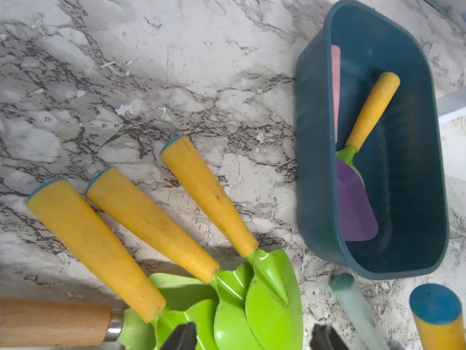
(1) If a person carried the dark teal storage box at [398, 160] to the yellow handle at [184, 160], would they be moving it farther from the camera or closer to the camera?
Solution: Closer
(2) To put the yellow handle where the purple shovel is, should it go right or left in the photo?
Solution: Right
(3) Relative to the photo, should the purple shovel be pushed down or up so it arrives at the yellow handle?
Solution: Up
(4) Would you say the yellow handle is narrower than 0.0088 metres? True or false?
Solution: False
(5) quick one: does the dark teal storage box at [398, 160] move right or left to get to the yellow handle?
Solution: Left
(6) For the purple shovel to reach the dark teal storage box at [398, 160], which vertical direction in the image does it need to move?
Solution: Up
